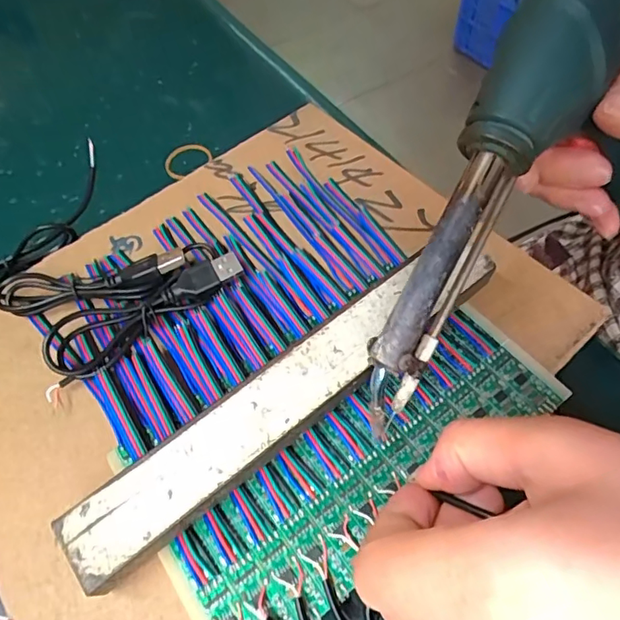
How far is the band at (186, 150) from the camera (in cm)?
34.5
